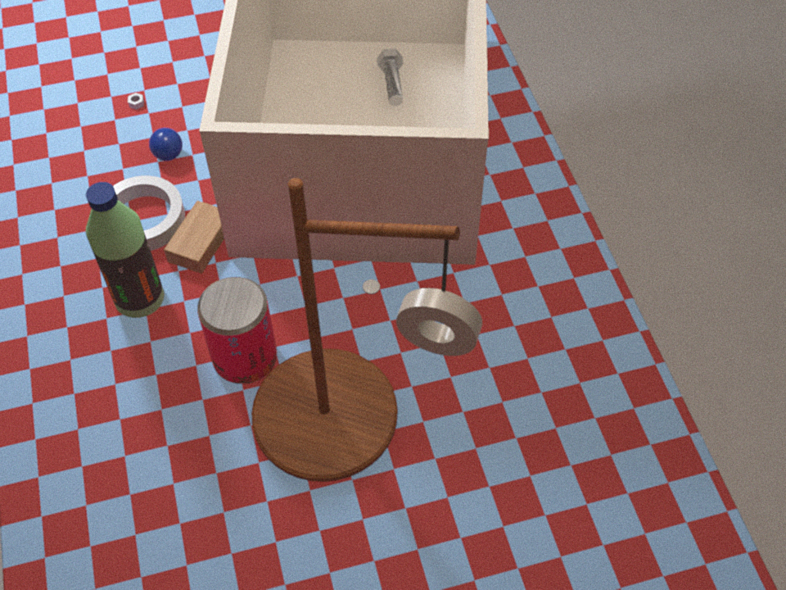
Question: If I'm looking through this camera, how far away is the bolt located at x=390, y=71?
A. 0.17 meters
B. 0.34 meters
C. 1.38 meters
D. 0.68 meters
Answer: C.

Question: Which one is more distant from the lens: the ball located at x=165, y=144 or the surface at x=460, y=493?
A. the ball located at x=165, y=144
B. the surface at x=460, y=493
Answer: A.

Question: Give me the depth of the bottle located at x=123, y=253.
A. 0.35 meters
B. 0.62 meters
C. 1.09 meters
D. 1.91 meters
Answer: C.

Question: What's the depth to the surface at x=745, y=583?
A. 1.59 meters
B. 2.53 meters
C. 1.00 meters
Answer: C.

Question: what depth is the surface at x=426, y=160 at
A. 1.08 meters
B. 2.27 meters
C. 0.51 meters
Answer: A.

Question: Give me the range from the camera to the surface at x=128, y=167.
A. 1.32 meters
B. 0.74 meters
Answer: A.

Question: Tell me which of the surface at x=271, y=392 and the surface at x=390, y=116 sits nearer to the lens.
A. the surface at x=271, y=392
B. the surface at x=390, y=116
Answer: A.

